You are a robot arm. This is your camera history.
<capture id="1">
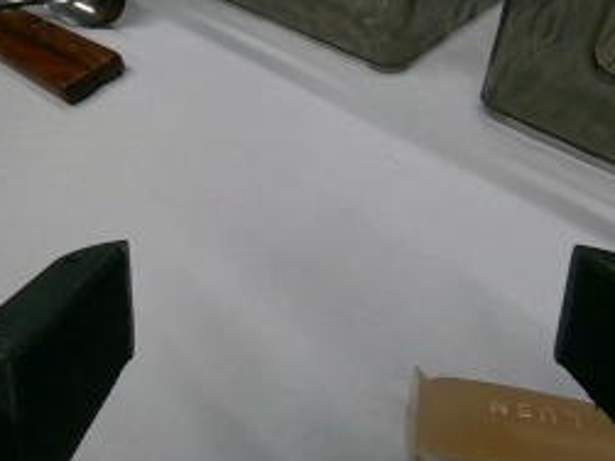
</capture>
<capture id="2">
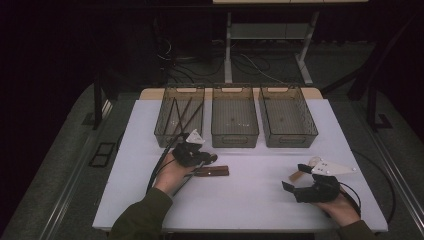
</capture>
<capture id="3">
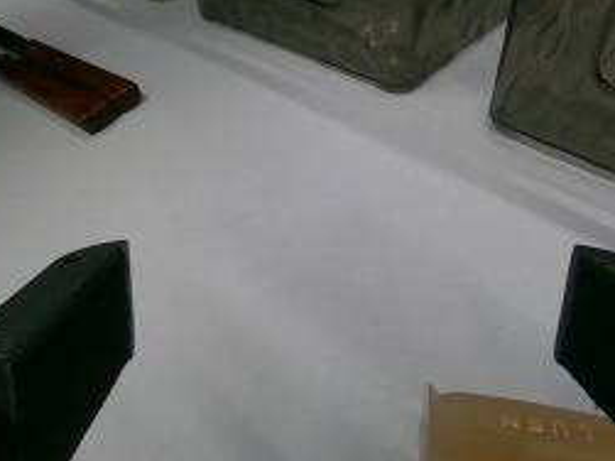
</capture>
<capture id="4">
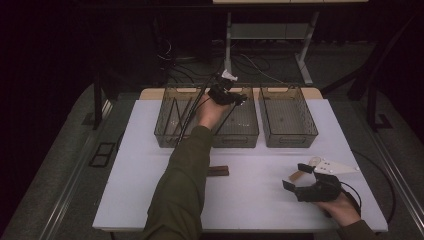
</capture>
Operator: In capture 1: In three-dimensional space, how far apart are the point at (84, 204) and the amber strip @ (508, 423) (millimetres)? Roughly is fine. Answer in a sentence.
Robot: It's about 152 millimetres.
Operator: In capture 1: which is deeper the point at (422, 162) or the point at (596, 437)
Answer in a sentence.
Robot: The point at (422, 162) is further.
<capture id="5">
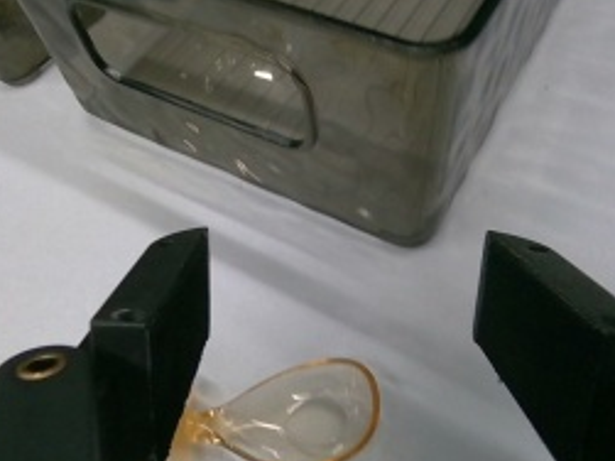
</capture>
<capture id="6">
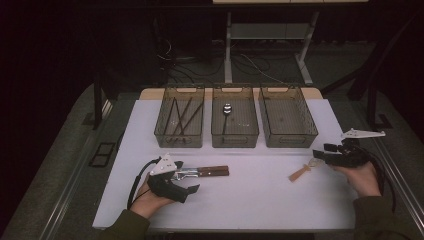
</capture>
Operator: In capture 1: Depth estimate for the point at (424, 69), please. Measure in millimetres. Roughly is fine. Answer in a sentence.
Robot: The depth is 233 millimetres.
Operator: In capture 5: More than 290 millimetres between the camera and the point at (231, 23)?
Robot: No.
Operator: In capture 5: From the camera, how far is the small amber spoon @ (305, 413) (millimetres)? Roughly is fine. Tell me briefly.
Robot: Close to 139 millimetres.
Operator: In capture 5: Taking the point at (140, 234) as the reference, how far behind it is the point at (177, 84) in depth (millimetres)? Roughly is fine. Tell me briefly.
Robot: About 33 millimetres.
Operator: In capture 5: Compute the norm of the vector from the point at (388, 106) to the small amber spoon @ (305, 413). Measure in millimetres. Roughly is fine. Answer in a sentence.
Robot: I get 80 millimetres.
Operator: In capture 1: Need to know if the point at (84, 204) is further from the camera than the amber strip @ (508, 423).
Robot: Yes.
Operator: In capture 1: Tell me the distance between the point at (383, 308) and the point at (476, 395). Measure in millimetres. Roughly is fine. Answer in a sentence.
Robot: I'd say 41 millimetres.
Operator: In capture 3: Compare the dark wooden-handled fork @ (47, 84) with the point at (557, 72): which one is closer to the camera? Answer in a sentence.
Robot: The nearer one is the point at (557, 72).
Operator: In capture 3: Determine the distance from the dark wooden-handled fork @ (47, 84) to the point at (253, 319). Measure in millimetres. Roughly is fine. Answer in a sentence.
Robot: It's about 173 millimetres.
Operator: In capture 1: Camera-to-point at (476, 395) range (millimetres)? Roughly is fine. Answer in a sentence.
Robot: The point at (476, 395) sits about 121 millimetres away.
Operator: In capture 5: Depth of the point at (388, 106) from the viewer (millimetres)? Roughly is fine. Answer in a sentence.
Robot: I'd estimate 117 millimetres.
